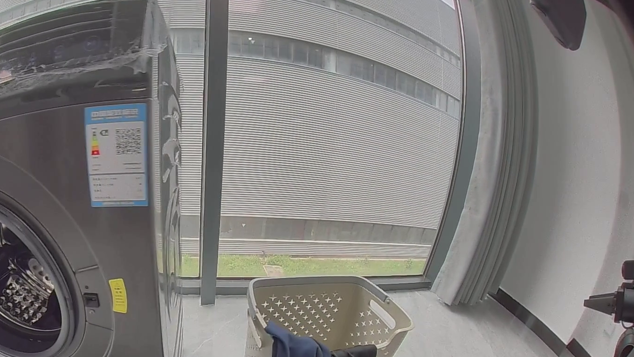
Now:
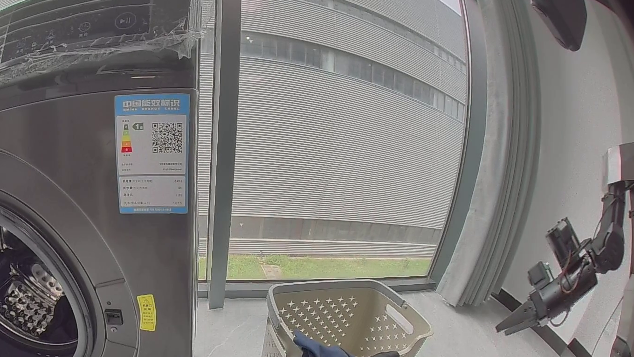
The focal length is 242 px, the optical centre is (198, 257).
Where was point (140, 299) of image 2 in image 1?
[111, 283]
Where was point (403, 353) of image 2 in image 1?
[381, 347]
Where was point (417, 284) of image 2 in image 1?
[412, 283]
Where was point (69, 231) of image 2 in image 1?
[52, 223]
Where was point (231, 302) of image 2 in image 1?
[223, 298]
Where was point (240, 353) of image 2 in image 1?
[228, 347]
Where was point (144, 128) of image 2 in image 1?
[109, 134]
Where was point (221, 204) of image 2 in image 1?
[210, 203]
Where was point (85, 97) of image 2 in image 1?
[61, 110]
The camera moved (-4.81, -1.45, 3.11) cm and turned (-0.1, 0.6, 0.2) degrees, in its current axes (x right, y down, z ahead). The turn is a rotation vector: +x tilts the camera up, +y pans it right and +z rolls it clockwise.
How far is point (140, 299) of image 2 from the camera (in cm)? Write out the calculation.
In image 1: (111, 283)
Lens distortion: small
Corrected for the turn = (111, 283) rotated by (0.1, -0.6, -0.2) degrees = (108, 283)
Disparity in x = 108 - 140 = -32 px
Pixels from centre = 108 - 198 = -90 px
Depth = (focal length * move right - pixels from centre * move ahead) / disparity = (242 * (-4.81) - (-90) * 3.11) / (-32) = (-1164.02 - (-279.9)) / (-32) = -884.12 / (-32) = 27.6 cm
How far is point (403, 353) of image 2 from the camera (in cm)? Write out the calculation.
In image 1: (381, 347)
Lens distortion: too large to triangulate
Depth by eye ≈ 40.1 cm
